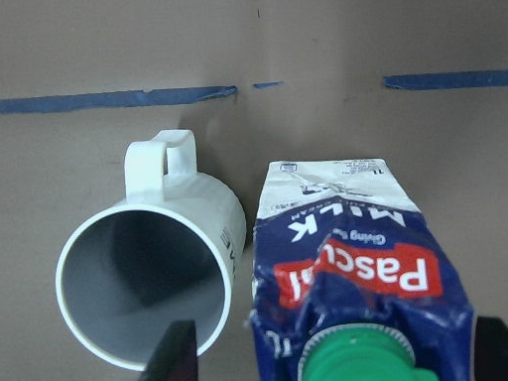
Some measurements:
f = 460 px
Prompt: How far forward must the end effector still travel before its fingertips come level with the cup in cm? Round it.
Response: 13

Prompt: Looking at the gripper, is the cup off to its left or its right?
Response: left

